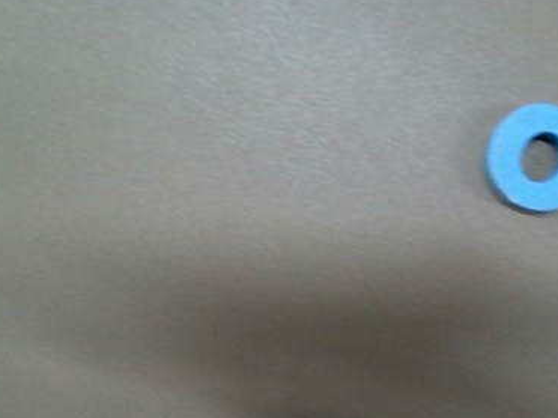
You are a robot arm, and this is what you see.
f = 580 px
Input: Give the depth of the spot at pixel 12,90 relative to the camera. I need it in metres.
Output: 0.15 m.
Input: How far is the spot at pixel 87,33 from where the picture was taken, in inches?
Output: 6 in.
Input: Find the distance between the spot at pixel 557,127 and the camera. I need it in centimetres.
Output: 13 cm.
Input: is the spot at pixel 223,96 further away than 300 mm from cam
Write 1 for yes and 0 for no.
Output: 0
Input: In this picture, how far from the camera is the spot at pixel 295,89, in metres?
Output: 0.14 m.
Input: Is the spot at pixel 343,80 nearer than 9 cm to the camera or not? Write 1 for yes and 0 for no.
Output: 0
